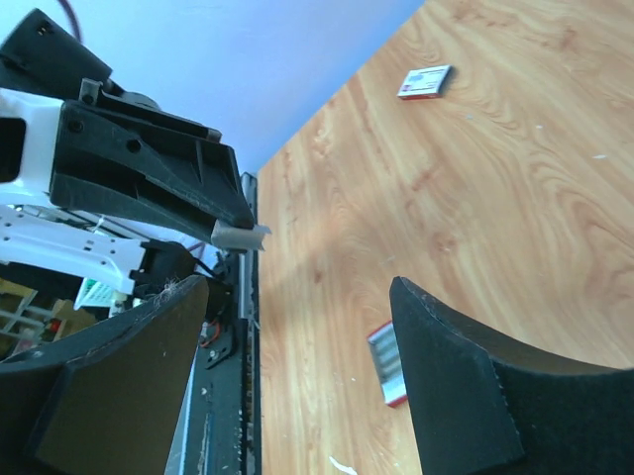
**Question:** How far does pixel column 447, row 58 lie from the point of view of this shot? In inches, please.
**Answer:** 19.0 in

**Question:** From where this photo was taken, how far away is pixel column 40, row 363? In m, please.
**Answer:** 0.067 m

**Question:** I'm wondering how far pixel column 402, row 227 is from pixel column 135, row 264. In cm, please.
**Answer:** 34.8 cm

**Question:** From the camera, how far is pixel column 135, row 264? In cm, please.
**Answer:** 50.7 cm

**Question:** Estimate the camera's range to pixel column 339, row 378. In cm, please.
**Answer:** 38.0 cm

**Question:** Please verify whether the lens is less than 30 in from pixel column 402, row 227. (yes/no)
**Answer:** yes

